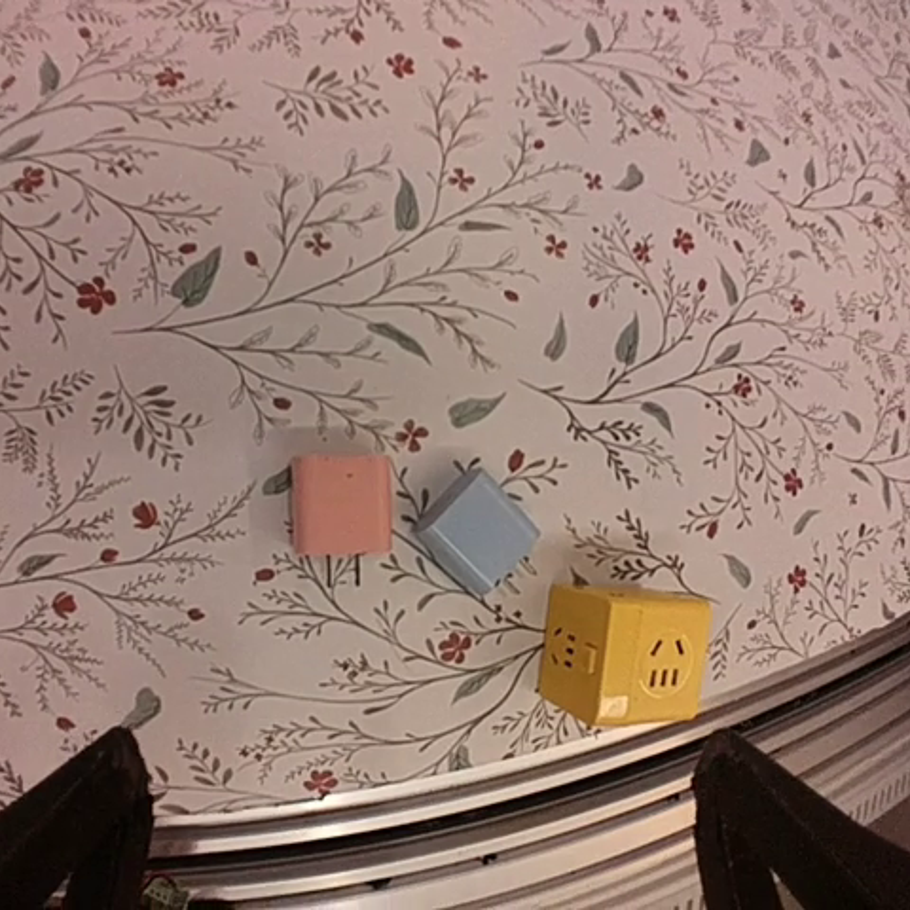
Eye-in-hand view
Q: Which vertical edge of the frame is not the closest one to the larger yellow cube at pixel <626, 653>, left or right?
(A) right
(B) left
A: (B) left
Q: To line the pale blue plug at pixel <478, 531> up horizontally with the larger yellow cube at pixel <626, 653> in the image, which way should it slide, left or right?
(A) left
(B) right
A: (B) right
